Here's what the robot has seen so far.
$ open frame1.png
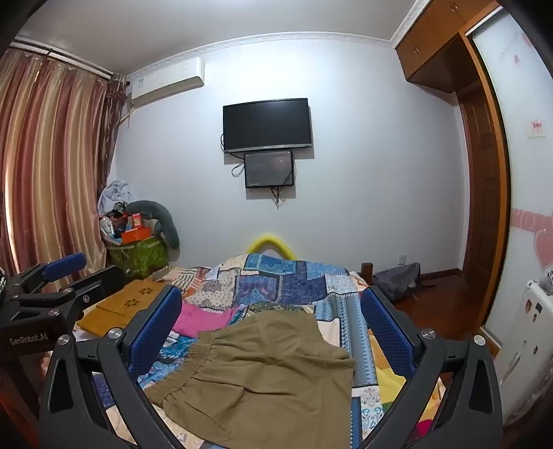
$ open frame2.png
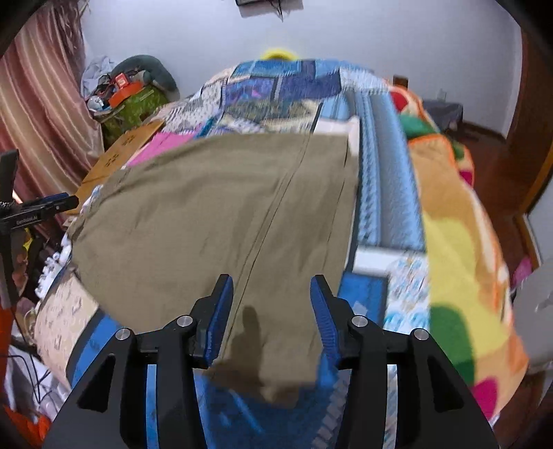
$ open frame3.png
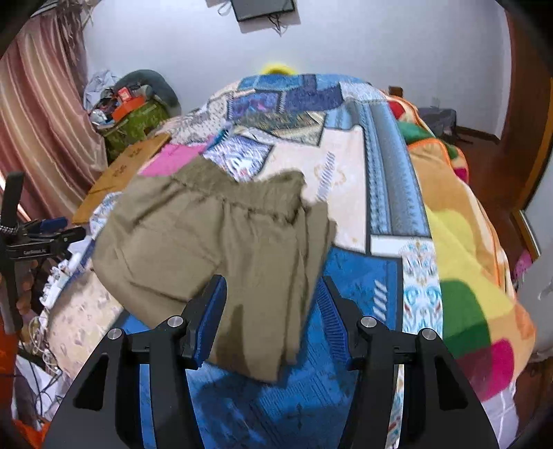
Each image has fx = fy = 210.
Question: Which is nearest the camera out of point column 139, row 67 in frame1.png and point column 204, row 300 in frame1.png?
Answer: That would be point column 204, row 300 in frame1.png.

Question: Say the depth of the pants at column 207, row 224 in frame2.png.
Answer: It's about 0.7 feet away.

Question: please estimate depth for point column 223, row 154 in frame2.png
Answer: I'd estimate 0.9 feet.

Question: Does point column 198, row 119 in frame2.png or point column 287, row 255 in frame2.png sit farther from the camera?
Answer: Point column 198, row 119 in frame2.png, it's more distant.

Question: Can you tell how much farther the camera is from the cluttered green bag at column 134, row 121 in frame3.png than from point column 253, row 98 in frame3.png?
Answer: 1.9 feet, approximately.

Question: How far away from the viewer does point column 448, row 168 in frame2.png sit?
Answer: Roughly 0.8 feet.

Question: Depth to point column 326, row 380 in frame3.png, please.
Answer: The depth is 0.4 feet.

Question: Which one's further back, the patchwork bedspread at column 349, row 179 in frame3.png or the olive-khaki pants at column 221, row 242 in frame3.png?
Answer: The patchwork bedspread is more distant.

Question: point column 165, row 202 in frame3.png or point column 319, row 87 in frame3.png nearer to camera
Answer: It looks like point column 165, row 202 in frame3.png is nearer.

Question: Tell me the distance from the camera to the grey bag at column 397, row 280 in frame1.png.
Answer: Its depth is about 4.8 feet.

